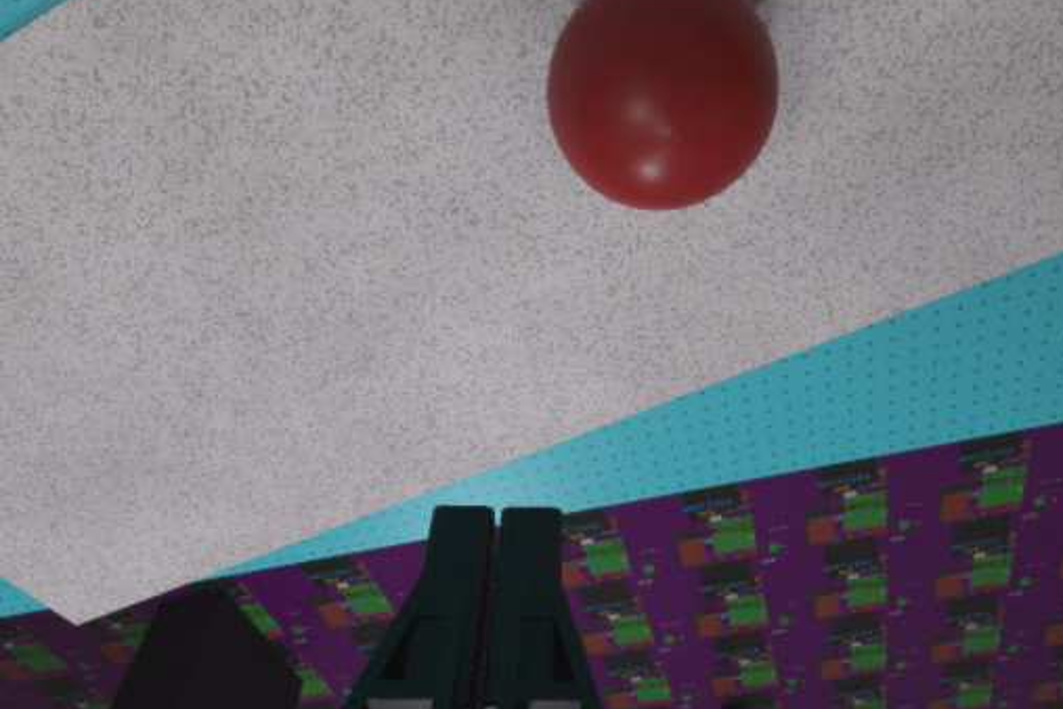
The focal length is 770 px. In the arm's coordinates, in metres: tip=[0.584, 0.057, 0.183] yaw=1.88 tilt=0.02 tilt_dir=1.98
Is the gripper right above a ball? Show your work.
Ball: at (663, 89)
Going straight down, the gripper lands at: (529, 129)
Error right in the picture ≈ 0.035 m
Error up in the picture ≈ 0.035 m
Picture right, in the arm's axes = (cos(yaw), sin(yaw)) = (cos(1.88), sin(1.88)) = (-0.304, 0.953)
Picture up, in the arm's axes = (-sin(yaw), cos(yaw)) = (-0.953, -0.304)
Move = error right · picture right + error up · picture up = 0.035 · (-0.304, 0.953) + 0.035 · (-0.953, -0.304) = (-0.044, 0.023) m
Target = tip + move = (0.584, 0.057) + (-0.044, 0.023) = (0.540, 0.080) m
Distance to move = √((-0.044)² + 0.023²) = 0.050 m
Lined up (within 0.02 m)? 0.050 ≥ 0.02, so no
